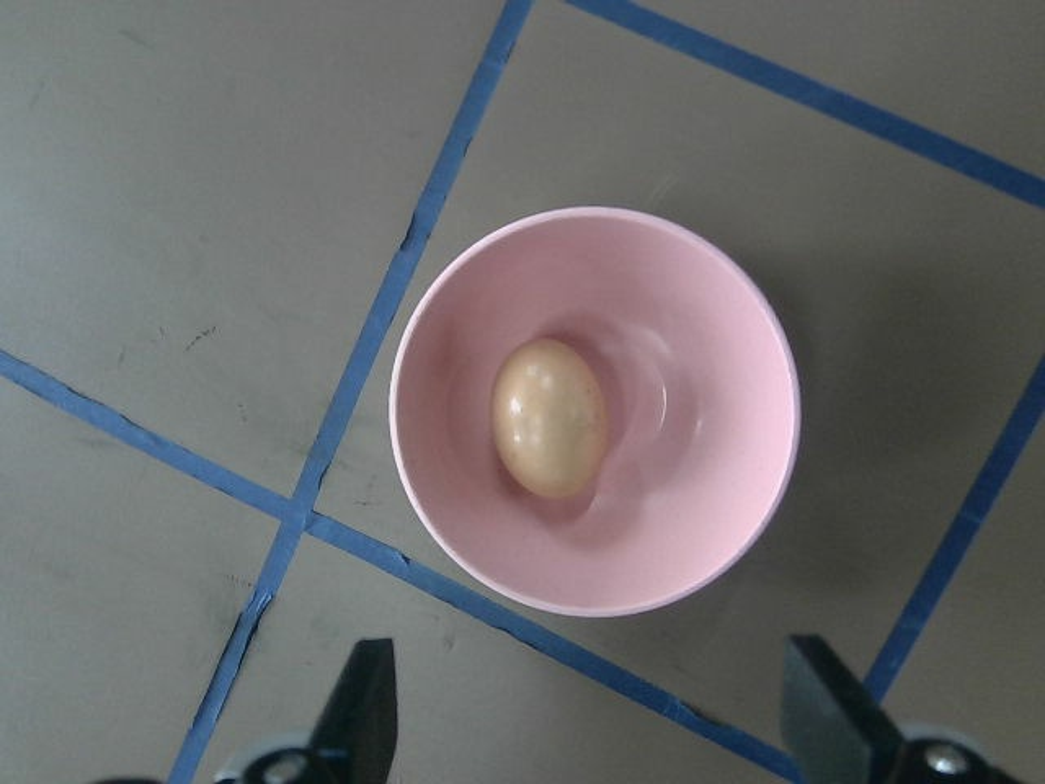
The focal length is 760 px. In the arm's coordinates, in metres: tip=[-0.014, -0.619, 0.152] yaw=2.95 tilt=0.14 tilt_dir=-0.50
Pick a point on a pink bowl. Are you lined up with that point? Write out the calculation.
Pink bowl: pixel (680, 338)
Where the gripper would land: (603, 523)
Offset right in the image: about 0.028 m
Offset up in the image: about 0.071 m
Image right, in the arm's axes = (cos(yaw), sin(yaw)) = (cos(2.95), sin(2.95)) = (-0.982, 0.190)
Image up, in the arm's axes = (-sin(yaw), cos(yaw)) = (-0.190, -0.982)
Move = offset right * image right + offset up * image up = 0.028 * (-0.982, 0.190) + 0.071 * (-0.190, -0.982) = (-0.041, -0.064) m
Target = tip + move = (-0.014, -0.619) + (-0.041, -0.064) = (-0.055, -0.683) m
Distance to move = sqrt((-0.041)^2 + (-0.064)^2) = 0.076 m
Lined up (within 0.02 m)? 0.076 >= 0.02, so no
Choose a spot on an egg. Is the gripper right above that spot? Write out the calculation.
Egg: pixel (549, 423)
Where the gripper would land: (603, 523)
Offset right in the image: about -0.019 m
Offset up in the image: about 0.040 m
Image right, in the arm's axes = (cos(yaw), sin(yaw)) = (cos(2.95), sin(2.95)) = (-0.982, 0.190)
Image up, in the arm's axes = (-sin(yaw), cos(yaw)) = (-0.190, -0.982)
Move = offset right * image right + offset up * image up = -0.019 * (-0.982, 0.190) + 0.040 * (-0.190, -0.982) = (0.011, -0.043) m
Target = tip + move = (-0.014, -0.619) + (0.011, -0.043) = (-0.003, -0.662) m
Distance to move = sqrt(0.011^2 + (-0.043)^2) = 0.044 m
Lined up (within 0.02 m)? 0.044 >= 0.02, so no
